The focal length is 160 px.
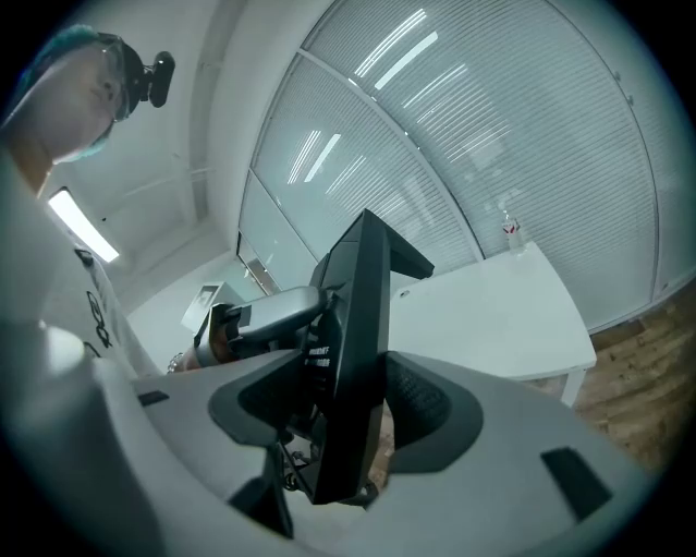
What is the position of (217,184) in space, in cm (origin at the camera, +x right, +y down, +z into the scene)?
(-148.0, -105.0, 141.1)

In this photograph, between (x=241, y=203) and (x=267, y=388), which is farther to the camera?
(x=241, y=203)

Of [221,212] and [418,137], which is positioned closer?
[418,137]

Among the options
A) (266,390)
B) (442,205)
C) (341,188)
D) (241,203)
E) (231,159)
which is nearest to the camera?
(266,390)

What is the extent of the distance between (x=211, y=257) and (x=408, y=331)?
307.0 centimetres

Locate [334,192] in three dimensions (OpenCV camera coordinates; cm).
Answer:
(-6.8, -44.7, 79.2)

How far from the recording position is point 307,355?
119mm

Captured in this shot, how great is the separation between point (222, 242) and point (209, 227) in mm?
375

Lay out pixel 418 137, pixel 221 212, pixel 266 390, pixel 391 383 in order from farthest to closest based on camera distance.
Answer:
1. pixel 221 212
2. pixel 418 137
3. pixel 391 383
4. pixel 266 390

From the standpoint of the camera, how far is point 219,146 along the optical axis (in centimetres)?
100.7

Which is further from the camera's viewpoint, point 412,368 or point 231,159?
point 231,159

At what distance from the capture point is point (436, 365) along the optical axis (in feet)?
0.255

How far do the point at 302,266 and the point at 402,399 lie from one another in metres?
1.336

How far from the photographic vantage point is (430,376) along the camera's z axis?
68 millimetres

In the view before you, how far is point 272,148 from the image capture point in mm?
802

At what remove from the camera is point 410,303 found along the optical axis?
2.403 ft

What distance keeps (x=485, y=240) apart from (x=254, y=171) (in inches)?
58.22

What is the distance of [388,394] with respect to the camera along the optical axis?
0.095 m

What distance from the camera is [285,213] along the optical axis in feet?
3.531

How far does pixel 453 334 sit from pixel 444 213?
0.466 m

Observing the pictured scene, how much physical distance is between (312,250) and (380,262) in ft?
3.592

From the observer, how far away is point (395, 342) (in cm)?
58.2

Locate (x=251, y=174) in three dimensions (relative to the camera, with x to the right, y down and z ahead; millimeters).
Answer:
(-736, -780, 1014)
